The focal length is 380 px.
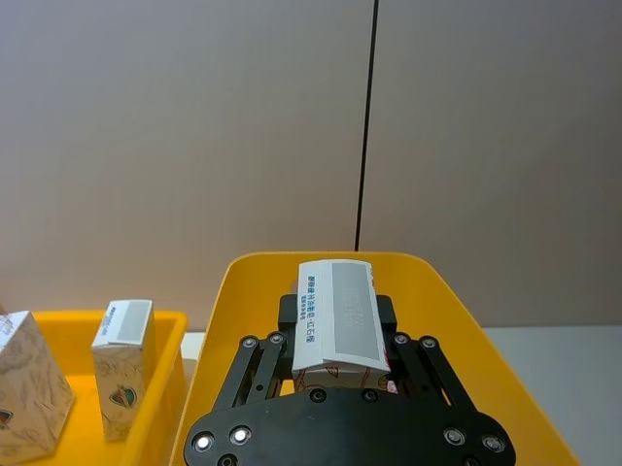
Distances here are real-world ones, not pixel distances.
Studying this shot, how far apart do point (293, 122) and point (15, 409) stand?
12.65 inches

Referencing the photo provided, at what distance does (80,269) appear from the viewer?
42.1 cm

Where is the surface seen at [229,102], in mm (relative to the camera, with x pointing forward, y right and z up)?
(361, -79, 124)

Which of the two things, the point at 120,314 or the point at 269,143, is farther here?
the point at 269,143

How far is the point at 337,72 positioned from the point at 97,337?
0.992ft

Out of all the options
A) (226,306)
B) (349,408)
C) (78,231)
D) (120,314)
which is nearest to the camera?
(349,408)

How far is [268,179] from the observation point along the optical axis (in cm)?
39.3

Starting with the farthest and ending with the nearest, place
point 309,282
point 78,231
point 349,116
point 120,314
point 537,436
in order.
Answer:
point 78,231
point 349,116
point 120,314
point 537,436
point 309,282

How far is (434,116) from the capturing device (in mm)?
377

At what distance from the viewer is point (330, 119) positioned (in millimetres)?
373

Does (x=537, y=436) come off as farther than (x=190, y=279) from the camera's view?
No

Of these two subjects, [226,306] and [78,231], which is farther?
[78,231]

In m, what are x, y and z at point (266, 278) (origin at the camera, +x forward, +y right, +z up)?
(0.400, -0.048, -0.047)

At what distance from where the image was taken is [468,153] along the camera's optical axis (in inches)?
15.48

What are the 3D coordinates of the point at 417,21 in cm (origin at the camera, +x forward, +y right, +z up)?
(34.2, 9.5, 19.1)

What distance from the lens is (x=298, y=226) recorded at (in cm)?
41.6

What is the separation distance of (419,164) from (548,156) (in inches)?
5.42

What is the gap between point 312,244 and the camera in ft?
1.394

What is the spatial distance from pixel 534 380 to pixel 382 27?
1.293 feet

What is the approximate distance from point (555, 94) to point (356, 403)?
15.33 inches

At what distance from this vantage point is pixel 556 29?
1.146ft

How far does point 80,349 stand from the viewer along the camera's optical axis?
0.368m

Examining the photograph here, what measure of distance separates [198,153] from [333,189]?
0.141 metres
